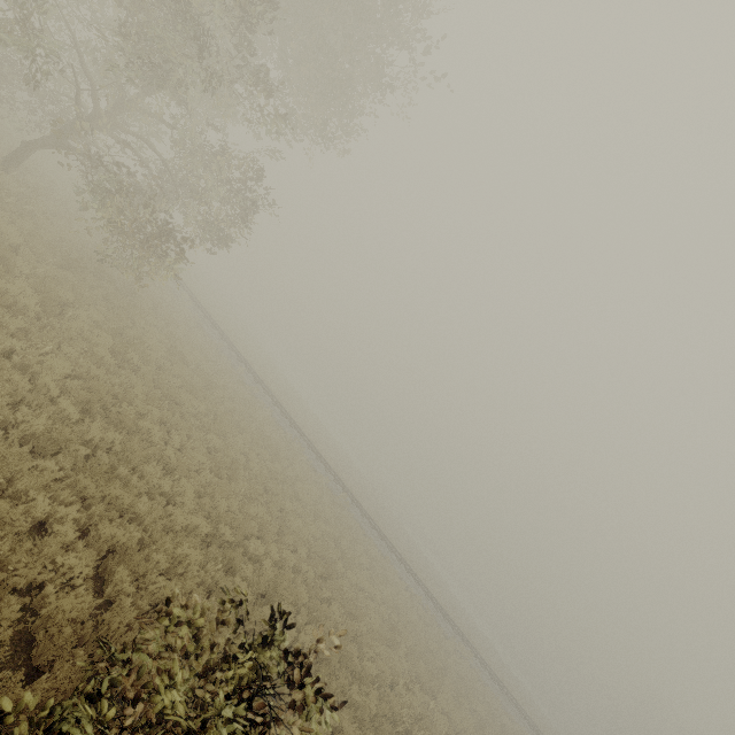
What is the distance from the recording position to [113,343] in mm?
11500

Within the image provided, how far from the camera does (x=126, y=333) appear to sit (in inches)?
543

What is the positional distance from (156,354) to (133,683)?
13538mm

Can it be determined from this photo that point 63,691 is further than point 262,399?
No

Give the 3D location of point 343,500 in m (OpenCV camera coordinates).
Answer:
(-1.71, 9.65, 26.73)

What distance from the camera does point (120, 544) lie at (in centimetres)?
639

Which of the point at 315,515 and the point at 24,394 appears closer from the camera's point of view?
the point at 24,394

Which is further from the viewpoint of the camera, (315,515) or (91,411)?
(315,515)

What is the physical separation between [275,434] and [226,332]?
1641cm

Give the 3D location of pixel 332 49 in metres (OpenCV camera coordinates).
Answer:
(-1.42, -12.84, 14.86)

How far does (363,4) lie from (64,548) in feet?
64.9

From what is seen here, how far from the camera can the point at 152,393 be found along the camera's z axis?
40.0ft

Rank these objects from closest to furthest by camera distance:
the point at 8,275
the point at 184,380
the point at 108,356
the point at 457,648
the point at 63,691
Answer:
the point at 63,691 < the point at 8,275 < the point at 108,356 < the point at 184,380 < the point at 457,648

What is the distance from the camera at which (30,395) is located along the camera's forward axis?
7.12 metres

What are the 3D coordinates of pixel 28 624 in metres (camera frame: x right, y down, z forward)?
(-4.44, 3.36, 4.80)

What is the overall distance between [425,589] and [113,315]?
88.8 feet

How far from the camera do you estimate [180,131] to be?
1448cm

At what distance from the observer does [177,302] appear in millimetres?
25688

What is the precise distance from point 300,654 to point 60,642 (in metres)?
3.13

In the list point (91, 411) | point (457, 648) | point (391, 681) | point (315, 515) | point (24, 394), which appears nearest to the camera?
point (24, 394)

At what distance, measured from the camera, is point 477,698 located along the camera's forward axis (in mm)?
20578
